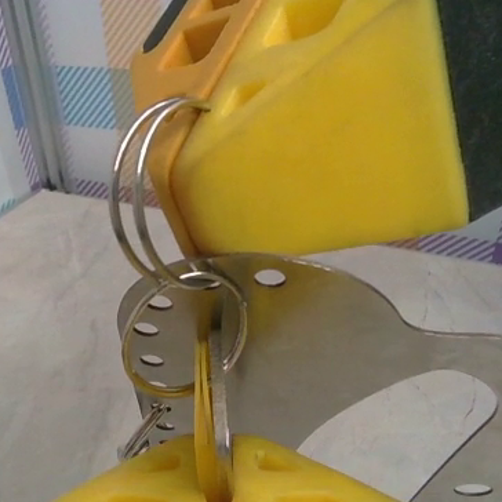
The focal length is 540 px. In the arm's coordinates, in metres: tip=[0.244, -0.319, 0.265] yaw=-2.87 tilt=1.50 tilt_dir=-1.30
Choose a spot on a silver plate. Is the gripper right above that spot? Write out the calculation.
Silver plate: at (328, 344)
Going straight down, the gripper lands at: (220, 471)
Gap right in the image ~ 0.021 m
Gap up in the image ~ 0.019 m
Image right, in the arm's axes = (cos(yaw), sin(yaw)) = (cos(-2.87), sin(-2.87)) = (-0.963, -0.268)
Image up, in the arm's axes = (-sin(yaw), cos(yaw)) = (0.268, -0.963)
Move = gap right * image right + gap up * image up = 0.021 * (-0.963, -0.268) + 0.019 * (0.268, -0.963) = (-0.015, -0.024) m
Target = tip + move = (0.244, -0.319) + (-0.015, -0.024) = (0.229, -0.343) m
Length of the move = sqrt((-0.015)**2 + (-0.024)**2) = 0.028 m
Lined up (within 0.02 m)? 0.028 >= 0.02, so no
